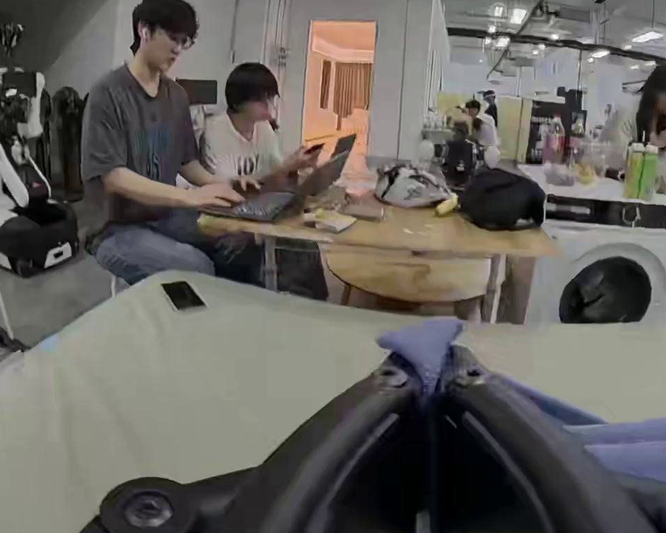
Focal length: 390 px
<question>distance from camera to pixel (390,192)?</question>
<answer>1.27 m</answer>
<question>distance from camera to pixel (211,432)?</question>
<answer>0.59 m</answer>
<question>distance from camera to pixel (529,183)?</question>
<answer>1.04 m</answer>
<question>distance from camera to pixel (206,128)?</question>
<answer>1.50 m</answer>
